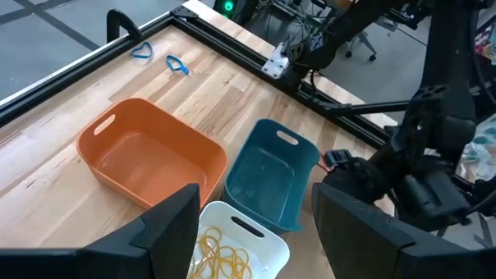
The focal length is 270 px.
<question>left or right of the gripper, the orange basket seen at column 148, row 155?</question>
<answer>Left</answer>
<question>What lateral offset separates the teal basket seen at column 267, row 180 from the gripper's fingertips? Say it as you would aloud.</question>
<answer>Right by two inches</answer>
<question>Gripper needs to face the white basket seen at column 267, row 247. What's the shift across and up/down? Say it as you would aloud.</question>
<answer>Right by two inches, then down by nine inches</answer>
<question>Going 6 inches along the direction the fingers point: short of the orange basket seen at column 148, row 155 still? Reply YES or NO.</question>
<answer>YES</answer>
